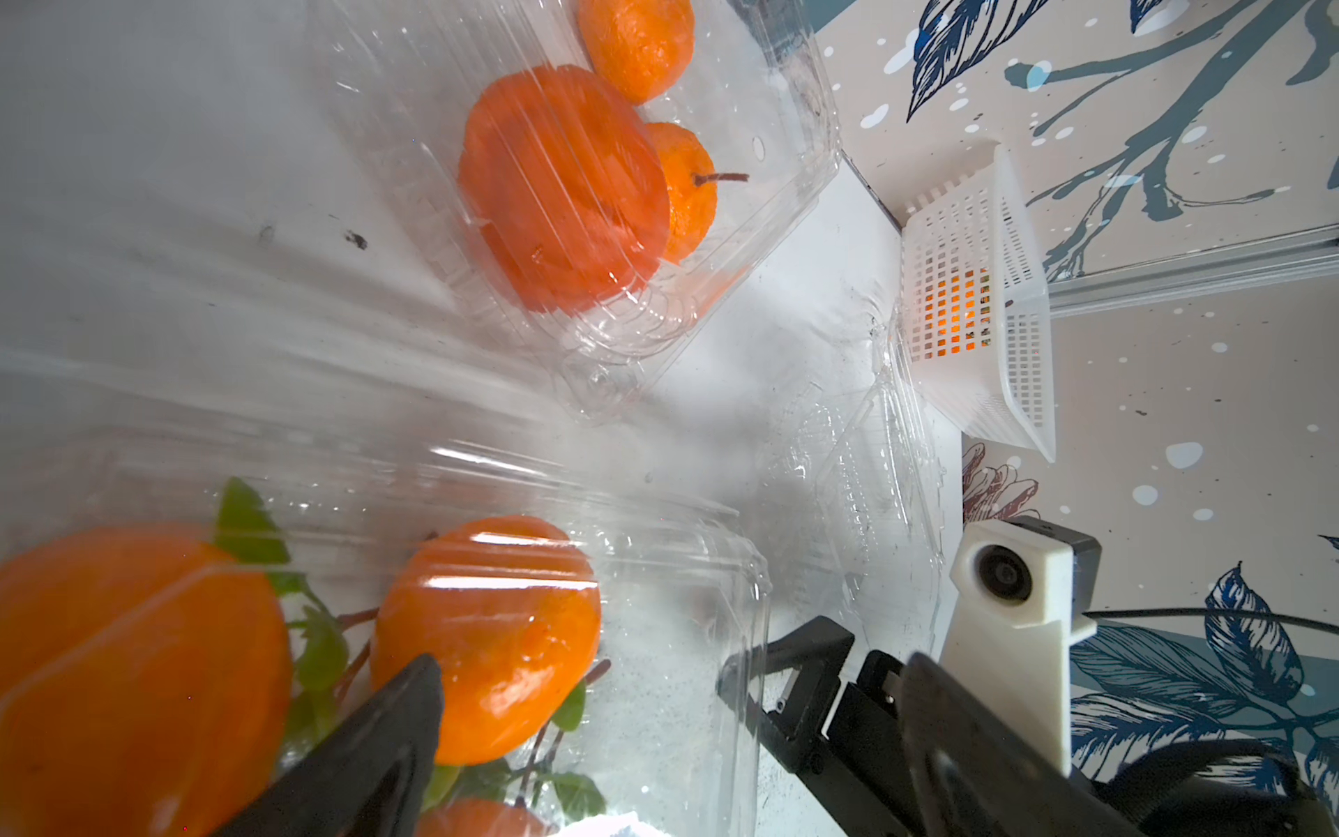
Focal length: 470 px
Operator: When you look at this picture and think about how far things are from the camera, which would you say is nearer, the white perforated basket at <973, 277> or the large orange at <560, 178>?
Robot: the large orange
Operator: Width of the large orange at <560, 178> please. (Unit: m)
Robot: 0.065 metres
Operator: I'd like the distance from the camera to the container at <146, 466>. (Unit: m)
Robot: 0.122 metres
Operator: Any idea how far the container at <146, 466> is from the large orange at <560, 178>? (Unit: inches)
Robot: 5.2 inches
